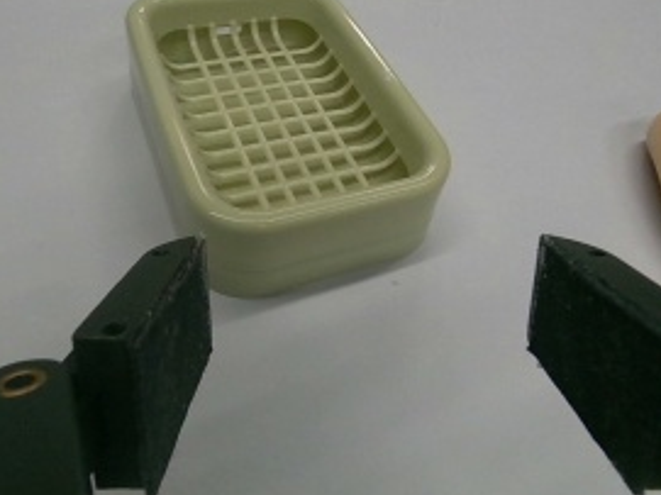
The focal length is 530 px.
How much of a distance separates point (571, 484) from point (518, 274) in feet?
0.223

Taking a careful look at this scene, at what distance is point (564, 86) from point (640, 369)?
218mm

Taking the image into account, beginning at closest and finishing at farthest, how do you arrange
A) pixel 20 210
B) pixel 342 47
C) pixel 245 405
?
pixel 245 405 → pixel 20 210 → pixel 342 47

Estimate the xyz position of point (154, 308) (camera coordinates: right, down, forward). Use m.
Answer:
(-0.025, 0.009, 0.075)

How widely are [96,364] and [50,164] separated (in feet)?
0.463

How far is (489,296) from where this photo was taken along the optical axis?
17.8cm

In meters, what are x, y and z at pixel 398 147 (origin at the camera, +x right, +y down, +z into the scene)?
(0.023, -0.034, 0.181)

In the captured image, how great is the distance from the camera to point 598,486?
0.146 meters

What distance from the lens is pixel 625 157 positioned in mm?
232

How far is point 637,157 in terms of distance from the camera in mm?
233

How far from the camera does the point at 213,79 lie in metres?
0.197

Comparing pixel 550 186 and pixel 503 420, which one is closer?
pixel 503 420

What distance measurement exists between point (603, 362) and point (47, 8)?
26.1 cm

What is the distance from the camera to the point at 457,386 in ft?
0.515

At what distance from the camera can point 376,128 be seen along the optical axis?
0.190 meters

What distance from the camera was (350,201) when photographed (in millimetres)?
151

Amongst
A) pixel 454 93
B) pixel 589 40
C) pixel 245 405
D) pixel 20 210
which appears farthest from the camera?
pixel 589 40

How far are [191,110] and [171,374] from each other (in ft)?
0.429

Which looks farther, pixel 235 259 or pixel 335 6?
pixel 335 6

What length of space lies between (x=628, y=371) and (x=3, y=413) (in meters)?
0.082

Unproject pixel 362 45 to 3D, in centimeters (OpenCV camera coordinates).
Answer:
(1.2, -7.6, 19.8)

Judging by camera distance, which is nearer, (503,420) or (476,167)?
(503,420)

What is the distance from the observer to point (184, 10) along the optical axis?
20.1 cm
